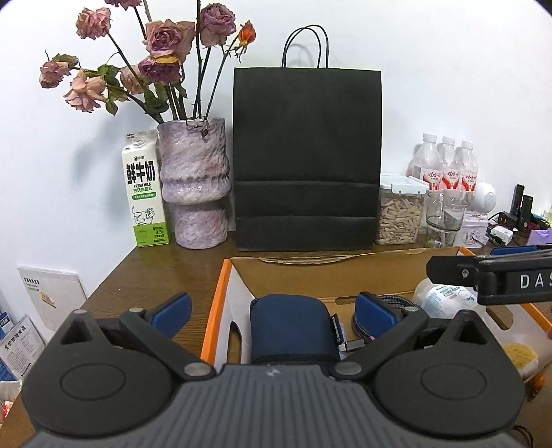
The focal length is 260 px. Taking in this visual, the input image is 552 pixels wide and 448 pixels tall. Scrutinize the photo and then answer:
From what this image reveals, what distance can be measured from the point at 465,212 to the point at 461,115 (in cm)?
24.3

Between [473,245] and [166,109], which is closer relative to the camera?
[166,109]

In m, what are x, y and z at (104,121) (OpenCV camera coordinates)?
(-0.414, -0.266, 0.487)

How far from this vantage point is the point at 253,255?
459 millimetres

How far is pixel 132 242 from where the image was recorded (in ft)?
1.972

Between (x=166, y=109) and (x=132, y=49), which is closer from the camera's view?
(x=166, y=109)

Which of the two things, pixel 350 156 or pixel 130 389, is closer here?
pixel 130 389

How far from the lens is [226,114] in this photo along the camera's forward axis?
483mm

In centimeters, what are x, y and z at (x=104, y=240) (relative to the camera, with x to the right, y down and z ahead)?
(-47.0, 2.6, 60.3)

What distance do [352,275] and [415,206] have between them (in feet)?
0.795

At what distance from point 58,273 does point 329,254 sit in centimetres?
87.1

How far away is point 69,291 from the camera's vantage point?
67.2 centimetres

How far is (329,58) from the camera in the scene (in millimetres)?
437

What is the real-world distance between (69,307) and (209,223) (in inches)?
29.45

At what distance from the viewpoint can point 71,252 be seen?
2.043 feet

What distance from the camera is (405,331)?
0.075 meters

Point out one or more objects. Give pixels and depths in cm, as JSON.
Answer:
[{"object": "milk carton", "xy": [147, 192], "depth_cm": 45.3}, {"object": "black paper bag", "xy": [306, 155], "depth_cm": 41.4}, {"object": "navy pouch", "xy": [292, 327], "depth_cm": 19.2}]

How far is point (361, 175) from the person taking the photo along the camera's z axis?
0.418m
